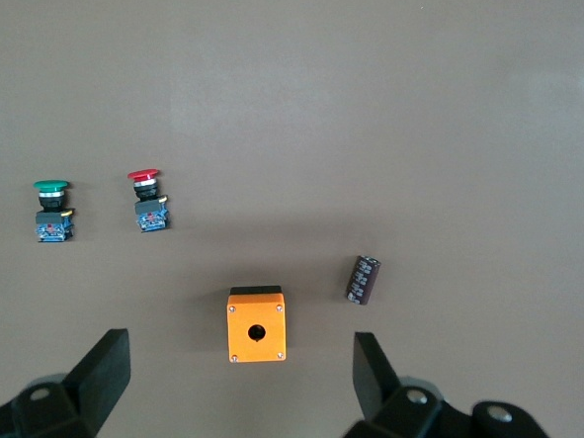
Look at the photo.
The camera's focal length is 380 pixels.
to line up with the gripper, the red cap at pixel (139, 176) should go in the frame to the right.
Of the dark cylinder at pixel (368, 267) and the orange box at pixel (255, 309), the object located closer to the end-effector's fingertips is the orange box.
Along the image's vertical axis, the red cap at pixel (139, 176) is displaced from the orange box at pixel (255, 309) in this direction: up.
